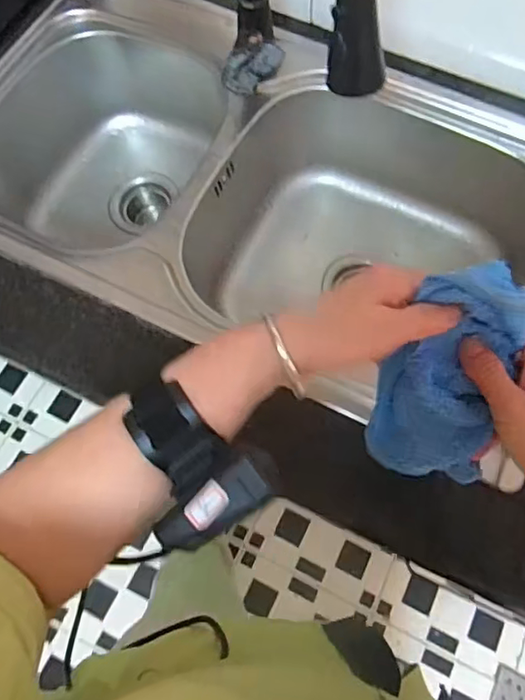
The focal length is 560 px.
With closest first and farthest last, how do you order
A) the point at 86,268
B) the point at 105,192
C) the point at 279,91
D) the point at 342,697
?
the point at 342,697 < the point at 86,268 < the point at 279,91 < the point at 105,192

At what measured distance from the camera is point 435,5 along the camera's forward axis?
679 millimetres

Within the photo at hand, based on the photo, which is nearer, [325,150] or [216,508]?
[216,508]

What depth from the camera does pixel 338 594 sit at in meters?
1.206

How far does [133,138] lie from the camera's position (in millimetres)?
891

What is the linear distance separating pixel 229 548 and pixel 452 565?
2.436ft

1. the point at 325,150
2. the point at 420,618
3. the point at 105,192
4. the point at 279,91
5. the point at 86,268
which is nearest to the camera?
the point at 86,268

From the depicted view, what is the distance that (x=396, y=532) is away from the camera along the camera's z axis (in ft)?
1.841

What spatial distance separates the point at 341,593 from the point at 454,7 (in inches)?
43.22

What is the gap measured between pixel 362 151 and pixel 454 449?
56.7cm

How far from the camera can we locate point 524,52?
638 millimetres

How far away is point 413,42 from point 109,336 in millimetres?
562

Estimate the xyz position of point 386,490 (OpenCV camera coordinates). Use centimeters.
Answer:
(12.9, 14.2, 57.6)

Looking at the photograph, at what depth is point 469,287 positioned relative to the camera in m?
0.307

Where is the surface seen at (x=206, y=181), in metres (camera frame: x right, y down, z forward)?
(-0.067, -0.209, 0.672)

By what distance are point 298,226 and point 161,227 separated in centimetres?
26.2

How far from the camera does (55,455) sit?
327 millimetres

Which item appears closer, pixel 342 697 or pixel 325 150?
pixel 342 697

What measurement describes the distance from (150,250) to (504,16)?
1.702 ft

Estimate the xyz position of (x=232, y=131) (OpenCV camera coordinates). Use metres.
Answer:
(-0.037, -0.285, 0.703)

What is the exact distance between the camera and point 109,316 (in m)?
0.601

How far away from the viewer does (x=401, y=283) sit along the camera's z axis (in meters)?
0.325
